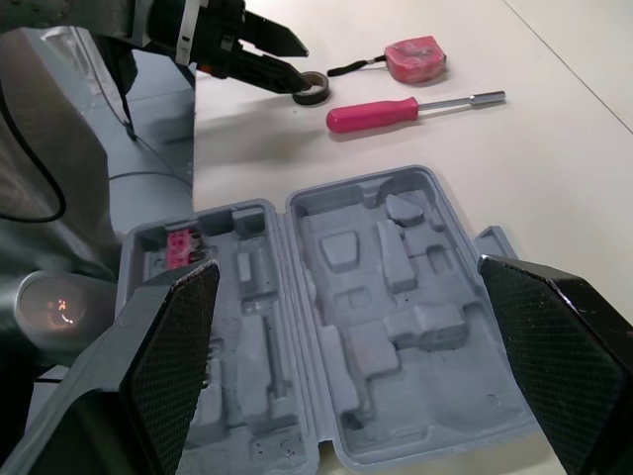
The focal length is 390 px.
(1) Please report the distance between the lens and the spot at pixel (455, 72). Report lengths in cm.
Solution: 41 cm, roughly.
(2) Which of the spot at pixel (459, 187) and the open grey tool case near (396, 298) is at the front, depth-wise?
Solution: Going with the open grey tool case near (396, 298).
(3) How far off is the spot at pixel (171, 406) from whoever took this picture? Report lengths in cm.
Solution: Estimated at 7 cm.
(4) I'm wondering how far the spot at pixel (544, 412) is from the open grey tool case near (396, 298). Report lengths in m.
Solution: Close to 0.19 m.
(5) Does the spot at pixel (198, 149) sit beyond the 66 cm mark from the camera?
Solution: No.
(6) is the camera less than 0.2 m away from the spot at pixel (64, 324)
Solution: No.
